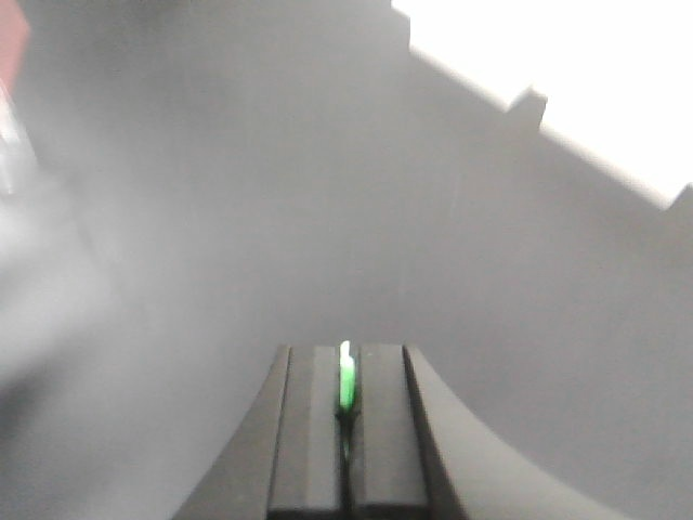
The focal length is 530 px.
Q: Is the surface at column 318, row 50 nearer the camera than the surface at column 574, row 399 is?
A: Yes
B: No
A: B
Q: Is the surface at column 466, row 505 nearer the camera than the surface at column 298, row 297 is?
A: No
B: Yes
A: B
Q: Is the surface at column 550, row 482 nearer the camera than the surface at column 425, row 189 is?
A: No
B: Yes
A: B
Q: How far off is the surface at column 169, row 90 from whoever took this picture?
A: 1214 mm
B: 338 mm
C: 517 mm
D: 792 mm
A: C
Q: Find the distance between the surface at column 298, row 297 and the surface at column 574, row 399.
A: 403 mm
B: 202 mm
C: 803 mm
A: B
Q: distance the surface at column 466, row 505 and the surface at column 169, row 90
A: 522 mm
B: 340 mm
A: A
Q: Can you measure the surface at column 318, row 50 to the surface at column 550, row 482?
A: 255 mm
B: 557 mm
C: 172 mm
D: 377 mm
A: B
